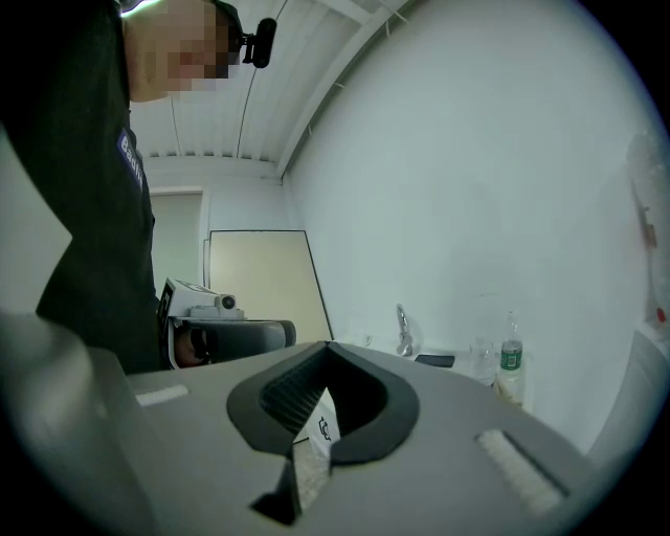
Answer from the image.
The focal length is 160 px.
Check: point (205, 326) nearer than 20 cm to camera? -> Yep.
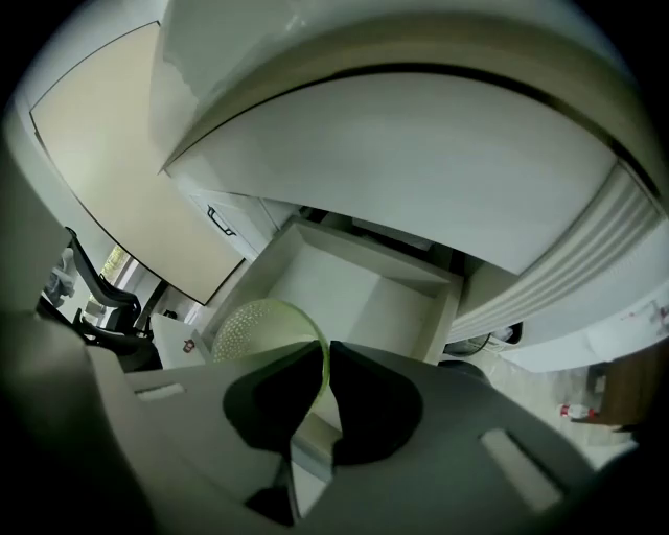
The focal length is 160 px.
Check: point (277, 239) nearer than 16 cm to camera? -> Nope.
